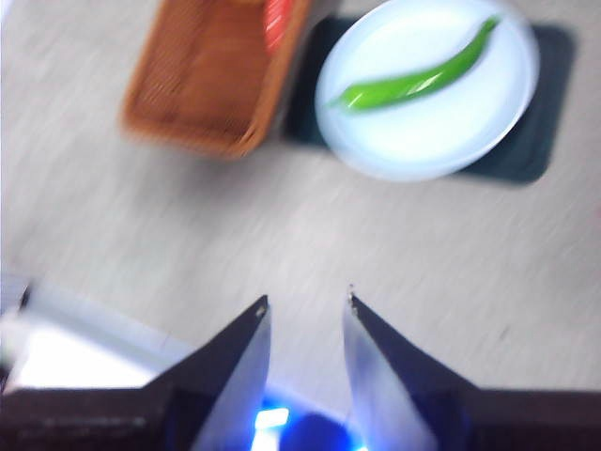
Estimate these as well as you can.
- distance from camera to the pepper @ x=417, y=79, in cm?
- 40.7 cm
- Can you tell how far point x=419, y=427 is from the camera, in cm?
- 7.1 cm
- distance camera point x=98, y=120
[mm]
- 598 mm
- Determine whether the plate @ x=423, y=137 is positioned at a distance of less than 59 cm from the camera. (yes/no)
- Yes
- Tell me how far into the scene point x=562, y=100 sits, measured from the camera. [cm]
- 38.1 cm
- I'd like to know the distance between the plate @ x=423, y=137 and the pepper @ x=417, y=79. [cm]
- 5.5 cm
